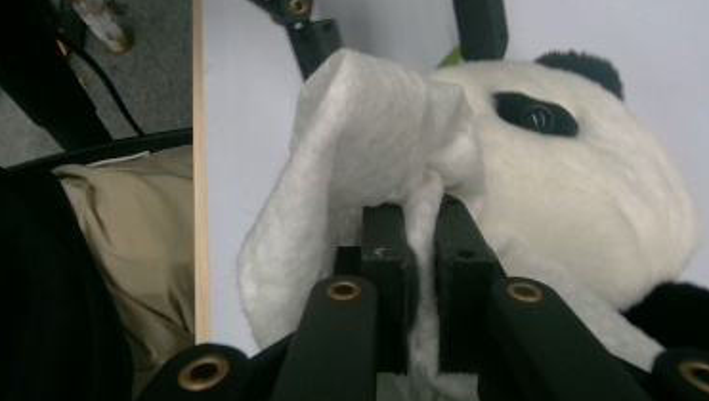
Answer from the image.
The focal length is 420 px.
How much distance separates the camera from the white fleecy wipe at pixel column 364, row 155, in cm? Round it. About 9 cm.
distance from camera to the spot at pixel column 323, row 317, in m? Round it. About 0.06 m.
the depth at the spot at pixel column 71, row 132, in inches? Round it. About 19 in.
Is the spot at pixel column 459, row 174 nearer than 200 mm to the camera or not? Yes.
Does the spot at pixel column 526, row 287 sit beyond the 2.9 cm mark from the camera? Yes.
